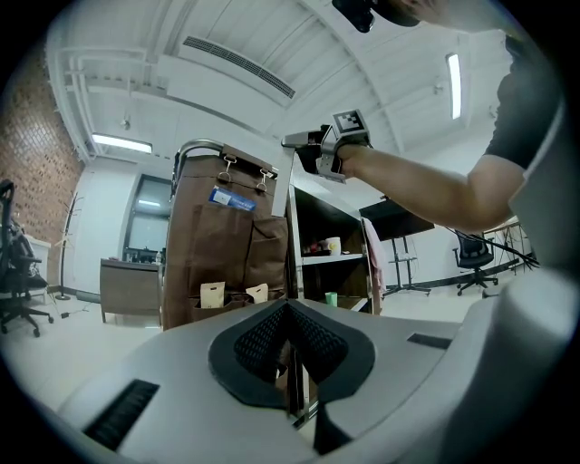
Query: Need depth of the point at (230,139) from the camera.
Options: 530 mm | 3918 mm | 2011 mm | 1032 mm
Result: 2011 mm
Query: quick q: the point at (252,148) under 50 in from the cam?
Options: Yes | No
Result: No
